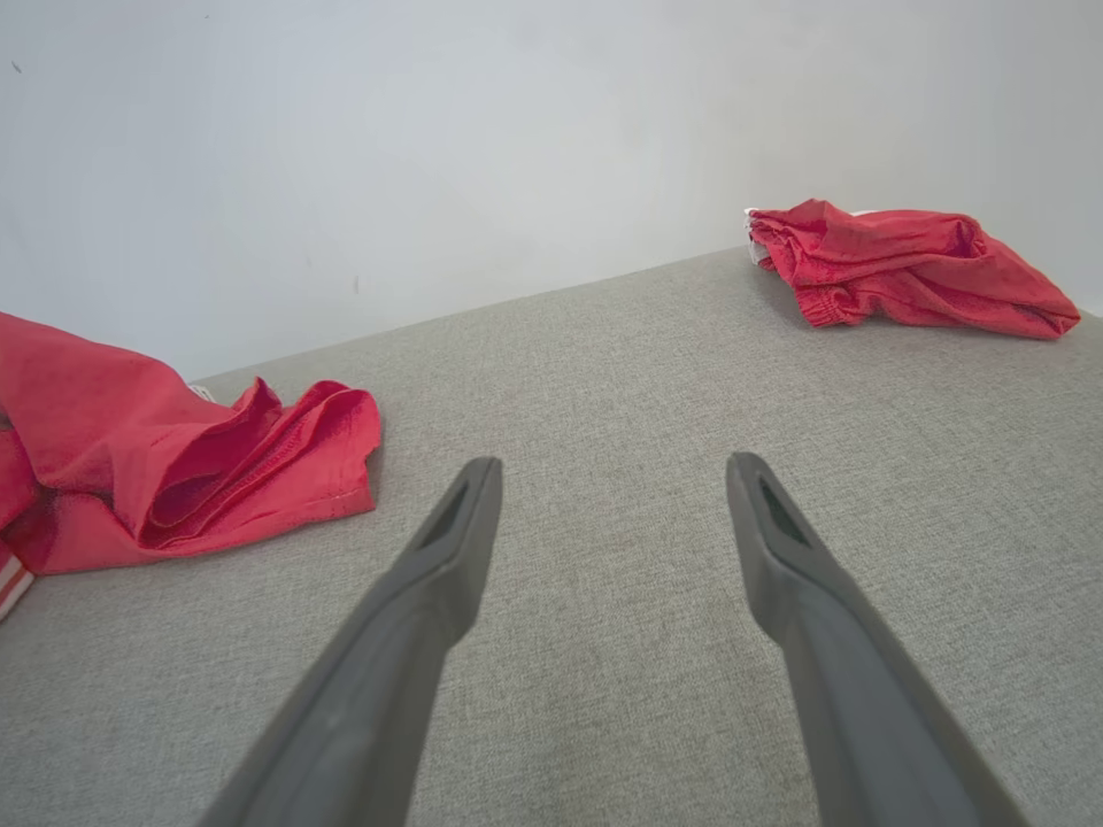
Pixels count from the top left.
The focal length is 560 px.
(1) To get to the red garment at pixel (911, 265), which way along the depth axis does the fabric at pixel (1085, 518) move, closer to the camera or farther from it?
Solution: Farther.
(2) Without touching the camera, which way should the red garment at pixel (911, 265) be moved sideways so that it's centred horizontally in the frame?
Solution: Left.
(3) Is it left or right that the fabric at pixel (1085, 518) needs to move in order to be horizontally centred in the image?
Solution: Left.
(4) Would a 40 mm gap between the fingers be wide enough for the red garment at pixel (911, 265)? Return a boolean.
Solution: False
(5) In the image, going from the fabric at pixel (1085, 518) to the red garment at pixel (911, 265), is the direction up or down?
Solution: Up.
